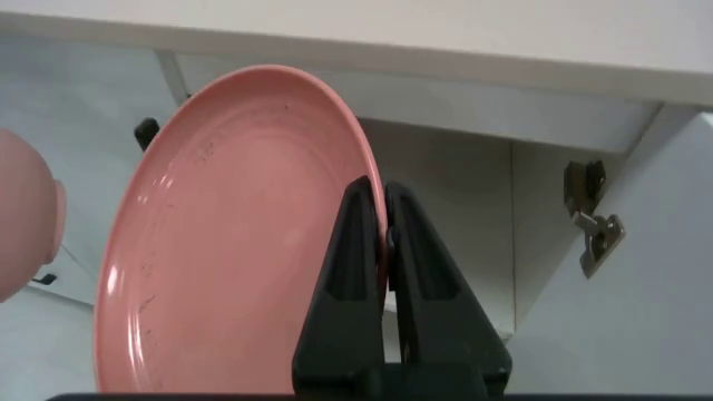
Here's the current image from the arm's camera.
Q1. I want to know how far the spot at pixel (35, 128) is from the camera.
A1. 46.0 cm

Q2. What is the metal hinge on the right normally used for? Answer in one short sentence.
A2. It lets a cabinet door swing open and closed.

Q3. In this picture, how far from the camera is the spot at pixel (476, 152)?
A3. 65.5 cm

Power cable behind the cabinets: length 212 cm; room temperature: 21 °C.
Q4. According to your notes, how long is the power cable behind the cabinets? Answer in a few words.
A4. 212 cm long

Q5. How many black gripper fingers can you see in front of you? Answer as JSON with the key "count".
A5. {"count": 2}

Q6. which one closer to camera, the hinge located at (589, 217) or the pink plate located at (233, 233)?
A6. the pink plate

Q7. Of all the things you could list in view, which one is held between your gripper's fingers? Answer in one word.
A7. Plate

